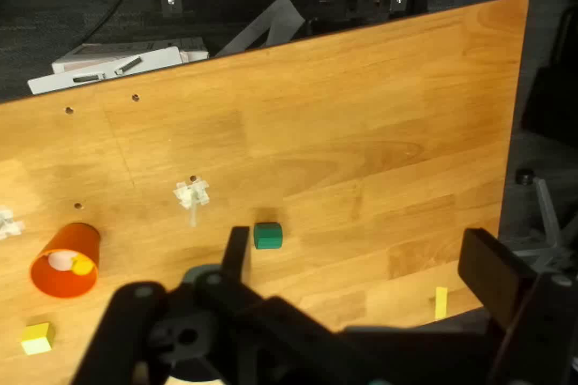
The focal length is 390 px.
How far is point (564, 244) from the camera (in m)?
1.543
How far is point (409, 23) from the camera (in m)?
0.526
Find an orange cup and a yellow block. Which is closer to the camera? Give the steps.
Orange cup: at (77, 237), depth ~ 51.3 cm
Yellow block: at (39, 333), depth ~ 59.7 cm
Compare the depths: 51.3 < 59.7
Answer: orange cup
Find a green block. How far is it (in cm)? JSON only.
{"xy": [268, 234], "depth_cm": 57.6}
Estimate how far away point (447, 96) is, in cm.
58.7
